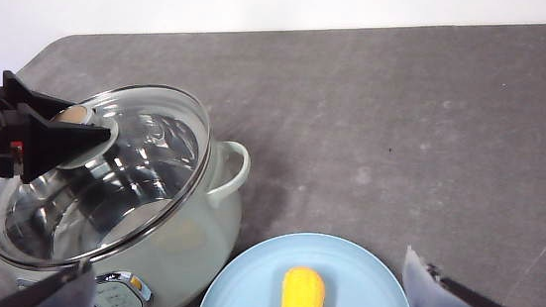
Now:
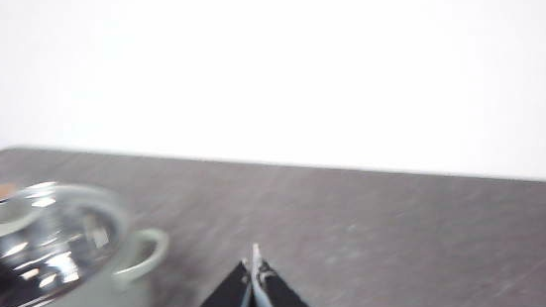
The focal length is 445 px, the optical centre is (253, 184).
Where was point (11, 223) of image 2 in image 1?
[97, 148]
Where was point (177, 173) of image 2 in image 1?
[241, 52]
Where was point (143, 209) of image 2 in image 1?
[212, 99]
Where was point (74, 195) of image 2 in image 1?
[149, 102]
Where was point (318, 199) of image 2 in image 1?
[404, 71]
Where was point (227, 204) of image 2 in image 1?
[301, 86]
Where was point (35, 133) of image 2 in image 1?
[84, 18]
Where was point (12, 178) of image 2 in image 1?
[74, 73]
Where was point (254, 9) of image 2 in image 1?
out of view
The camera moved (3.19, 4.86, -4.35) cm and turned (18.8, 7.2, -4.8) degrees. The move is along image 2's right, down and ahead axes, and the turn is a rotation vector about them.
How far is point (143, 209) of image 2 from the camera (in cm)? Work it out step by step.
Match in image 1: (212, 99)
Lens distortion: small
With the camera's turn undone = (212, 99) rotated by (-18.8, -7.2, 4.8) degrees = (156, 241)
Shift in y = 241 − 209 = 32 px
Pixels from centre = 241 − 184 = 57 px
Depth = (focal length × move down − pixels from centre × move ahead) / shift = (445 × 4.86 − 57 × (-4.35)) / 32 = (2162.7 − (-247.95)) / 32 = 2410.65 / 32 = 75.3 cm
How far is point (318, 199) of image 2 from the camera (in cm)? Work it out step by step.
Match in image 1: (404, 71)
Lens distortion: small
With the camera's turn undone = (404, 71) rotated by (-18.8, -7.2, 4.8) degrees = (343, 231)
Shift in y = 231 − 199 = 32 px
Pixels from centre = 231 − 184 = 47 px
Depth = (focal length × move down − pixels from centre × move ahead) / shift = (445 × 4.86 − 47 × (-4.35)) / 32 = (2162.7 − (-204.45)) / 32 = 2367.15 / 32 = 74.0 cm
